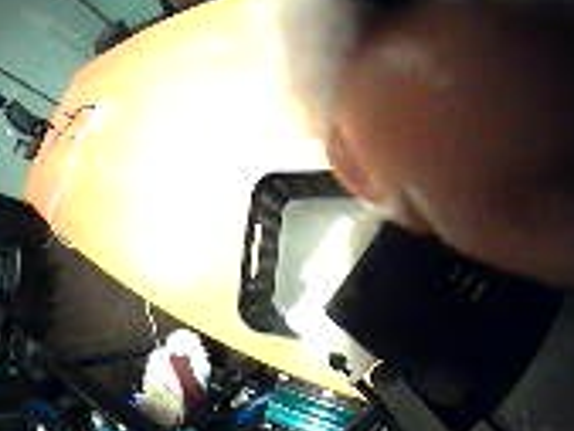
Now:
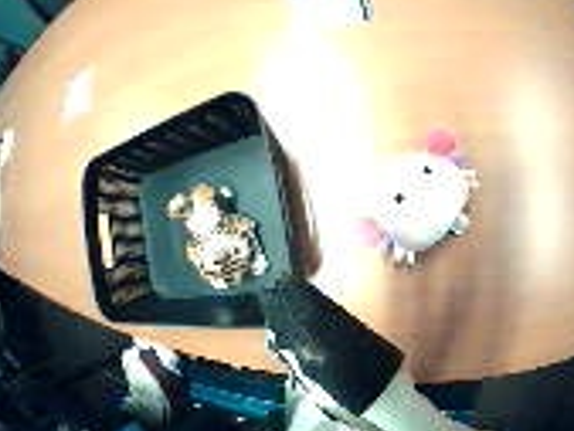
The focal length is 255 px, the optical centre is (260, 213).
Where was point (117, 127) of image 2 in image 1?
[264, 144]
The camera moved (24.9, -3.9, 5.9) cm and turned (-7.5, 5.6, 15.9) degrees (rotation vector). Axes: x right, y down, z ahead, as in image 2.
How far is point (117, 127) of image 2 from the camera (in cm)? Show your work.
Match in image 1: (264, 144)
Lens distortion: too large to triangulate
Estimated depth ~ 58.2 cm
